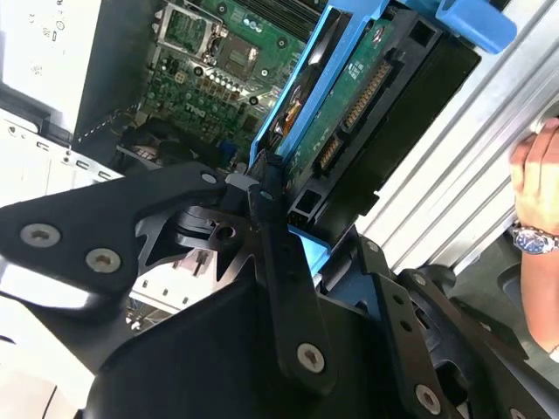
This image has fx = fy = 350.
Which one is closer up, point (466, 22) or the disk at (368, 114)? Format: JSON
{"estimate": "point (466, 22)"}
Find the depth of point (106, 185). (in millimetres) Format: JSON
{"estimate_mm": 84}
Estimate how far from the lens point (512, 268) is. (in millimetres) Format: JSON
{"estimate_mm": 609}
